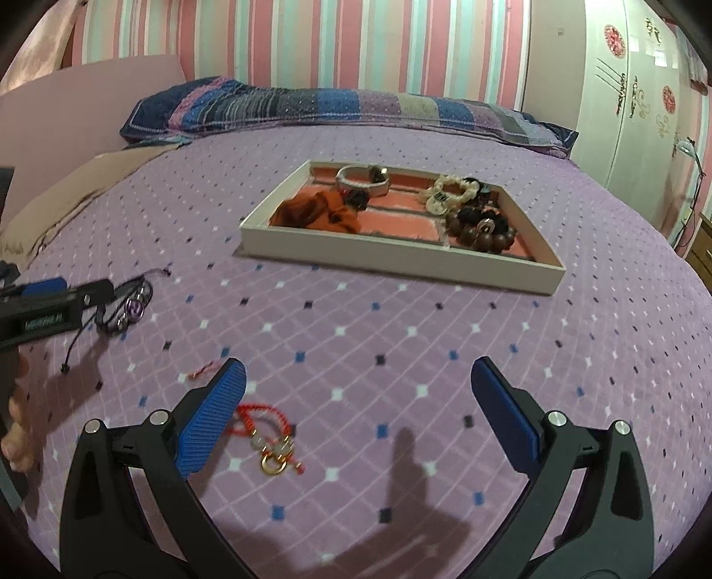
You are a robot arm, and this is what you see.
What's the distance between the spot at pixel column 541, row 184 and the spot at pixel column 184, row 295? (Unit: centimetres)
77.5 centimetres
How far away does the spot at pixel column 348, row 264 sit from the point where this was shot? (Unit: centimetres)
25.3 centimetres
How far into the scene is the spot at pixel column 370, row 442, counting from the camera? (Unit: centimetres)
13.6 centimetres
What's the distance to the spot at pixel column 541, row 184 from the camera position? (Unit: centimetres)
56.2 centimetres
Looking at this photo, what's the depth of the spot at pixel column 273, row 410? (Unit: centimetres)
13.6 centimetres
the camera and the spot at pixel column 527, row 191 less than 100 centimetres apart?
Yes
